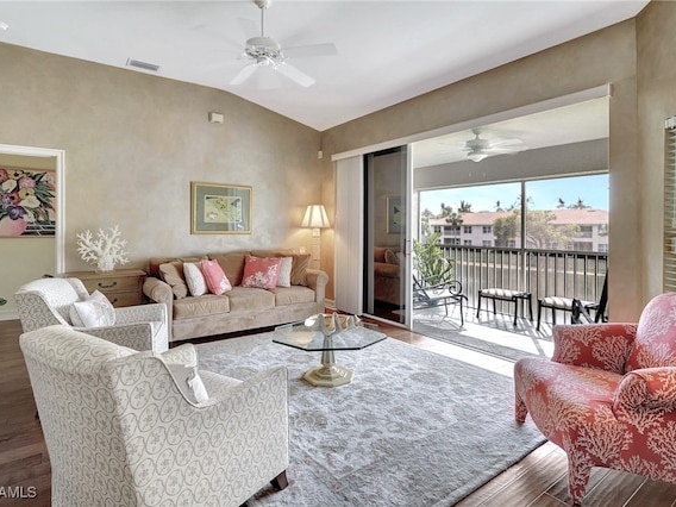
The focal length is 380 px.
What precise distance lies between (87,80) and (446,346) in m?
4.99

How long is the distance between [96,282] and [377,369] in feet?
10.1

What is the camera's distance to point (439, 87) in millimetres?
4121

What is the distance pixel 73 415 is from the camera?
1.18m

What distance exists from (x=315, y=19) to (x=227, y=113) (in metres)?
2.41

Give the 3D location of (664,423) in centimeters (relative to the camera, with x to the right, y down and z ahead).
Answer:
(136, 70, 157)

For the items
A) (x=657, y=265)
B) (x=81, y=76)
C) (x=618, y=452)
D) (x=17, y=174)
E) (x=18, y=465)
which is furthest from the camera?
(x=17, y=174)

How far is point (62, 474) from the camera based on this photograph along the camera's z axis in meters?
1.37

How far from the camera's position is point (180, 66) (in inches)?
167

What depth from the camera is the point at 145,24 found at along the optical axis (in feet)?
11.0

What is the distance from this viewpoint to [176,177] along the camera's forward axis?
4822 millimetres

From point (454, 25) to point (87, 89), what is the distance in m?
3.97

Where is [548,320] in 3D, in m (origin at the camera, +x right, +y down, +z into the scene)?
(2.92, 0.94, 5.25)

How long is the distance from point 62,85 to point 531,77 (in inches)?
190

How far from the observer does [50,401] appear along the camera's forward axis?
125cm

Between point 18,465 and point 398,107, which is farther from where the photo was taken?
point 398,107

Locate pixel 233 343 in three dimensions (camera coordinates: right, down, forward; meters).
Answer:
(-1.13, 0.97, 4.05)

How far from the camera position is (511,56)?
340 cm

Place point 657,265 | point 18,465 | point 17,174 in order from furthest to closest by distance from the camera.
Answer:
point 17,174 → point 657,265 → point 18,465

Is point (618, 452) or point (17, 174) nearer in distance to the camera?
point (618, 452)

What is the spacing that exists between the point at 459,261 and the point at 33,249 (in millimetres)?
6467

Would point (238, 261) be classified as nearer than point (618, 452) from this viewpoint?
No

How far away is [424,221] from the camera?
7203mm
